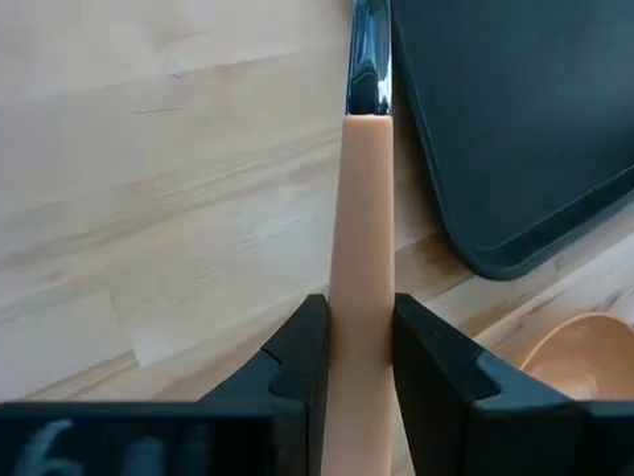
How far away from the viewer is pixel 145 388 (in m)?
0.215

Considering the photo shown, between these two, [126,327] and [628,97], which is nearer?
[126,327]

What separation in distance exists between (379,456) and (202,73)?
0.655 ft

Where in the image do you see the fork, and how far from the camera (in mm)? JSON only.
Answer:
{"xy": [363, 238], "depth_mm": 96}

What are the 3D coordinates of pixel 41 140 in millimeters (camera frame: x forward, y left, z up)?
(192, 123, 44)

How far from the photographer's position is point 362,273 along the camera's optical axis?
95mm

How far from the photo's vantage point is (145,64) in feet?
0.693

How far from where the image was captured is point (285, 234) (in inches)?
9.76

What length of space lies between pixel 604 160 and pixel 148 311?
41.3 centimetres

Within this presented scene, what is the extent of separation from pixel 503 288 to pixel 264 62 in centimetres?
24.6

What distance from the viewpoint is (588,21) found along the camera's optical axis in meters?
0.380

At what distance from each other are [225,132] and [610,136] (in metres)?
0.372

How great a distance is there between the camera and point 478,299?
325 mm

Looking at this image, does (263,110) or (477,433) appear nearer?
(477,433)

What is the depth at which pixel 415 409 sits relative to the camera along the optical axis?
0.080 meters

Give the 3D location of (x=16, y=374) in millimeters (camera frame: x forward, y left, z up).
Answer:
(190, 134, -61)

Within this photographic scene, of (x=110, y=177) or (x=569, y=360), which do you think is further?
(x=569, y=360)

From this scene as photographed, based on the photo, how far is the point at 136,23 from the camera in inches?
8.21
